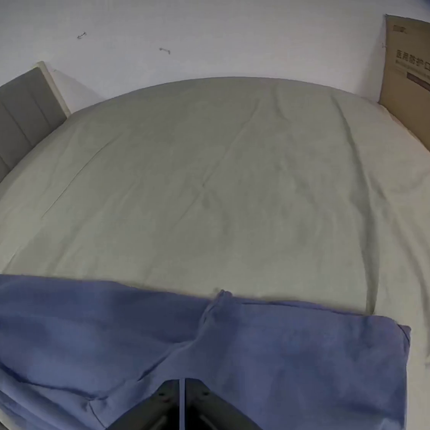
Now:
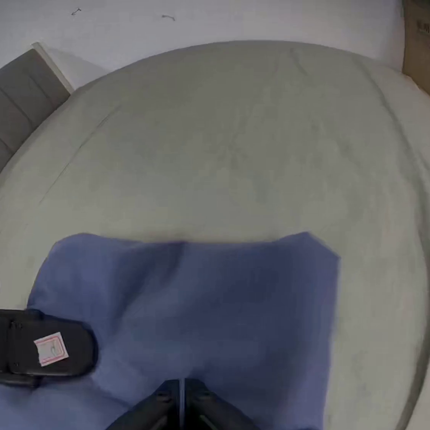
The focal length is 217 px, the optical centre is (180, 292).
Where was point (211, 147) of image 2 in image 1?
[187, 186]
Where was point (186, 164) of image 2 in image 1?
[164, 199]
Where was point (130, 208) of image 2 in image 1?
[116, 235]
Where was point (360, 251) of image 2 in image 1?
[303, 271]
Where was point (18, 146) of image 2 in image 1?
[14, 163]
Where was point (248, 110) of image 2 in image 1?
[222, 151]
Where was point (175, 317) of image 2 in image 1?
[148, 322]
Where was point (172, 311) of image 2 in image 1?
[146, 318]
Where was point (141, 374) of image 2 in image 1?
[119, 368]
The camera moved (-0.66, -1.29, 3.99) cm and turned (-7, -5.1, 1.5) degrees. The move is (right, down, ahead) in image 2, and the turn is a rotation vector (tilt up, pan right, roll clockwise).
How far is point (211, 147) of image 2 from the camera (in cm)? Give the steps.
In image 1: (187, 186)
Lens distortion: too large to triangulate
Estimated depth ~ 19.7 cm
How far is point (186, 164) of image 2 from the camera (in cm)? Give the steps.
In image 1: (164, 199)
Lens distortion: too large to triangulate
Estimated depth ~ 19.8 cm
